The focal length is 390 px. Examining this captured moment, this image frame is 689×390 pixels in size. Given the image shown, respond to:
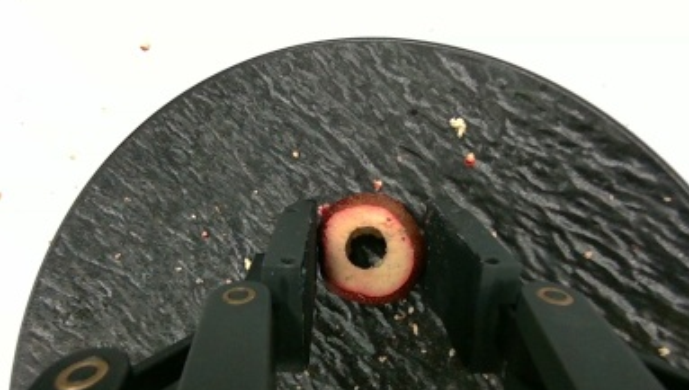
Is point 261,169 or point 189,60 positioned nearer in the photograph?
point 261,169

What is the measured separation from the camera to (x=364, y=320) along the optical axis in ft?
0.383

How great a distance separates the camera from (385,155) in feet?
0.389

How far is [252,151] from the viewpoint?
0.415 feet

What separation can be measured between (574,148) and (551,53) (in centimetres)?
4.3

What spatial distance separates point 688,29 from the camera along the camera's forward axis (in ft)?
0.399

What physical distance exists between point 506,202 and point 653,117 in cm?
5.5

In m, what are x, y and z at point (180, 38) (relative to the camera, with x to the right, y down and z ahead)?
(-0.068, -0.065, 0.160)

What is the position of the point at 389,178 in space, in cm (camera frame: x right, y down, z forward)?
(1.3, -0.5, 11.8)

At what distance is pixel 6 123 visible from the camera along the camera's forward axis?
17.2 cm

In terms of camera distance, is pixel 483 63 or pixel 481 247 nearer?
pixel 481 247

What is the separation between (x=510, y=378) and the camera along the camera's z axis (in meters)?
0.067

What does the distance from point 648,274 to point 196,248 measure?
128 millimetres

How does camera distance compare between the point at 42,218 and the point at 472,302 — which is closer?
the point at 472,302

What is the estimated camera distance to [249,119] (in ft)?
0.413

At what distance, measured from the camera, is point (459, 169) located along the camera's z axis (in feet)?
0.371

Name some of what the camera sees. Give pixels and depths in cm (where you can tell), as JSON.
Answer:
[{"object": "black plate", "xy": [542, 168], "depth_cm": 10.6}, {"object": "cored fruit ring", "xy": [371, 248]}]

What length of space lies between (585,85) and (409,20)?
0.203 feet
